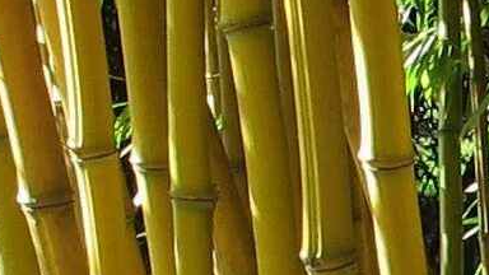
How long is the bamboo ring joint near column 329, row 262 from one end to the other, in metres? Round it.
0.05 metres
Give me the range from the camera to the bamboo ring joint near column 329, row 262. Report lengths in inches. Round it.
89 inches
